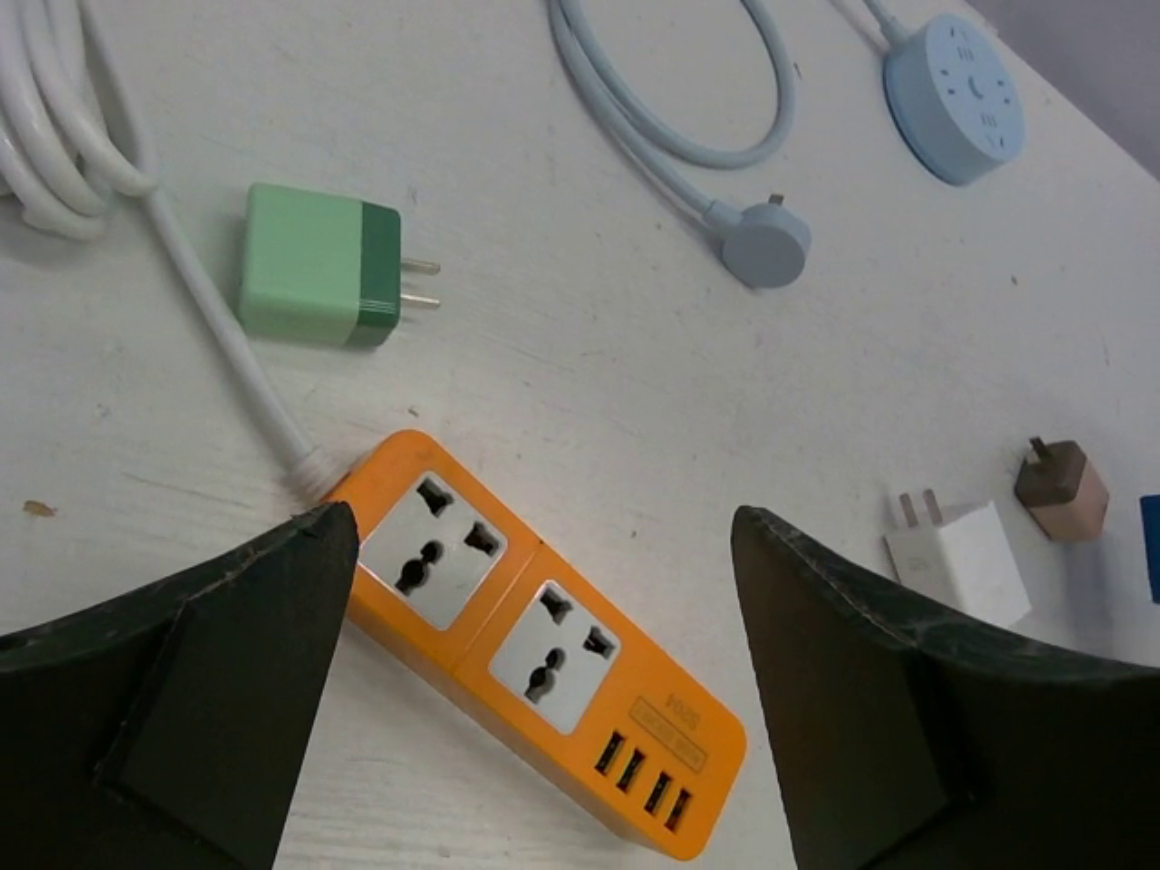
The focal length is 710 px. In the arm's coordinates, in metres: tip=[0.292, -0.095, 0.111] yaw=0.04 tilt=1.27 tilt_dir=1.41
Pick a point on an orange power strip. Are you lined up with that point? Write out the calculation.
Orange power strip: pixel (461, 589)
Where the gripper would land if lowered vertically: (432, 562)
Offset right in the image: about 0.009 m
Offset up in the image: about -0.006 m
Image right, in the arm's axes = (cos(yaw), sin(yaw)) = (cos(0.04), sin(0.04)) = (0.999, 0.040)
Image up, in the arm's axes = (-sin(yaw), cos(yaw)) = (-0.040, 0.999)
Move = offset right * image right + offset up * image up = 0.009 * (0.999, 0.040) + (-0.006) * (-0.040, 0.999) = (0.009, -0.006) m
Goal = tip + move = (0.292, -0.095) + (0.009, -0.006) = (0.301, -0.101) m
Length of the move = sqrt(0.009^2 + (-0.006)^2) = 0.011 m
Lined up (within 0.02 m)? 0.011 < 0.02, so yes
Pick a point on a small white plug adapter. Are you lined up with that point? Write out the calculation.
Small white plug adapter: pixel (952, 553)
Where the gripper would land if lowered vertically: (432, 562)
Offset right in the image: about 0.241 m
Offset up in the image: about 0.022 m
Image right, in the arm's axes = (cos(yaw), sin(yaw)) = (cos(0.04), sin(0.04)) = (0.999, 0.040)
Image up, in the arm's axes = (-sin(yaw), cos(yaw)) = (-0.040, 0.999)
Move = offset right * image right + offset up * image up = 0.241 * (0.999, 0.040) + 0.022 * (-0.040, 0.999) = (0.240, 0.032) m
Goal = tip + move = (0.292, -0.095) + (0.240, 0.032) = (0.532, -0.063) m
Length of the move = sqrt(0.240^2 + 0.032^2) = 0.242 m
Lined up (within 0.02 m)? 0.242 >= 0.02, so no
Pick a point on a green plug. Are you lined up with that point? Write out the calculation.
Green plug: pixel (323, 270)
Where the gripper would land if lowered vertically: (432, 562)
Offset right in the image: about -0.039 m
Offset up in the image: about 0.083 m
Image right, in the arm's axes = (cos(yaw), sin(yaw)) = (cos(0.04), sin(0.04)) = (0.999, 0.040)
Image up, in the arm's axes = (-sin(yaw), cos(yaw)) = (-0.040, 0.999)
Move = offset right * image right + offset up * image up = -0.039 * (0.999, 0.040) + 0.083 * (-0.040, 0.999) = (-0.042, 0.081) m
Goal = tip + move = (0.292, -0.095) + (-0.042, 0.081) = (0.250, -0.014) m
Length of the move = sqrt((-0.042)^2 + 0.081^2) = 0.091 m
Lined up (within 0.02 m)? 0.091 >= 0.02, so no
